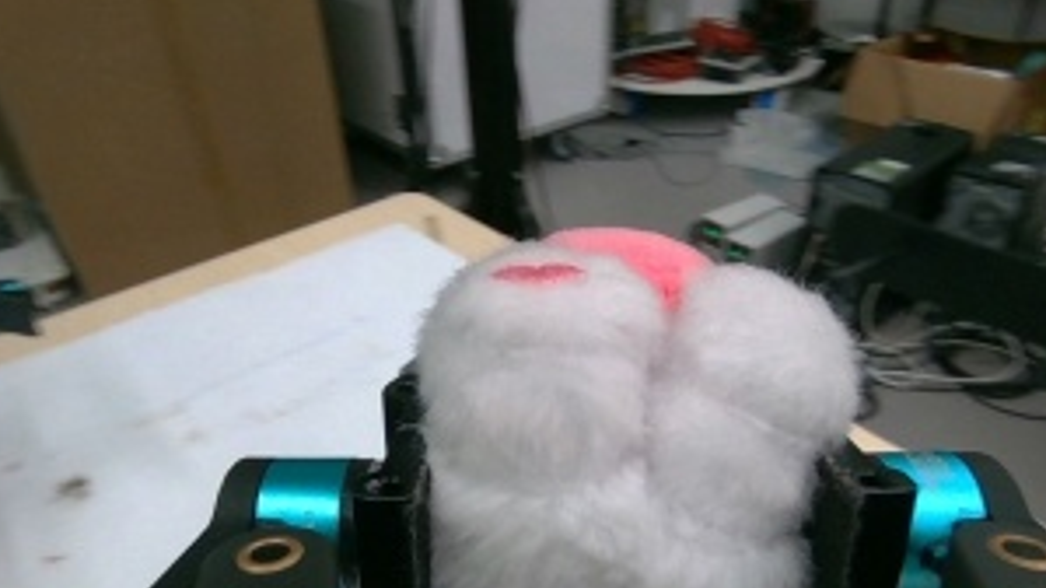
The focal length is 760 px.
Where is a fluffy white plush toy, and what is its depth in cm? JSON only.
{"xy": [638, 372], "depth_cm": 8.6}
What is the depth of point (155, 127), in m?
1.738
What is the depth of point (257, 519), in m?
0.084
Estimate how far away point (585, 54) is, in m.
2.481
